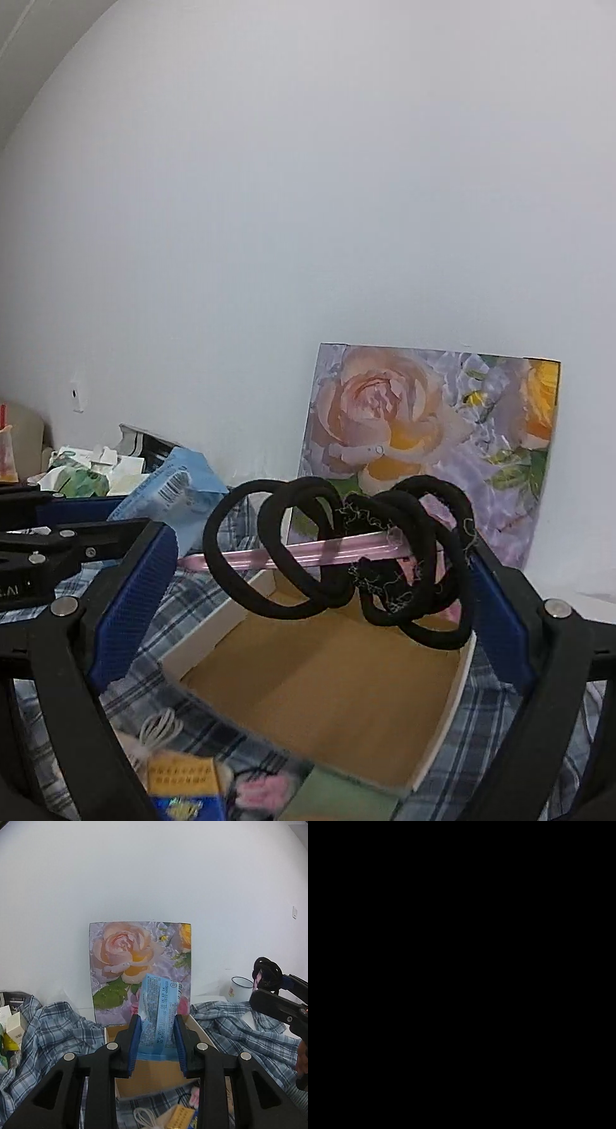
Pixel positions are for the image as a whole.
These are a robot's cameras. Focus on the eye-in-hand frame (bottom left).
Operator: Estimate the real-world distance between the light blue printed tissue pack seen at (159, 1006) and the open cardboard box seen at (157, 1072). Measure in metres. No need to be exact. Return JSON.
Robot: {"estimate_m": 0.24}
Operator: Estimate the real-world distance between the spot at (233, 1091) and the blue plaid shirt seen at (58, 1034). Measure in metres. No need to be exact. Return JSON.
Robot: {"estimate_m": 0.38}
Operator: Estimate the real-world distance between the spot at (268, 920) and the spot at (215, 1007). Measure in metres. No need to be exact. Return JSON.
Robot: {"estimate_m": 0.59}
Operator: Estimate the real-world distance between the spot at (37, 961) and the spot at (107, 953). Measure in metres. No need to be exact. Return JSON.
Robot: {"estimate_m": 0.26}
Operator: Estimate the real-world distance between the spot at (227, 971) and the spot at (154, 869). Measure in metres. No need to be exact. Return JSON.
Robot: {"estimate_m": 0.51}
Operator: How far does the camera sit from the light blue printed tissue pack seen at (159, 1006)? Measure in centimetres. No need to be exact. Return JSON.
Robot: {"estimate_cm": 11}
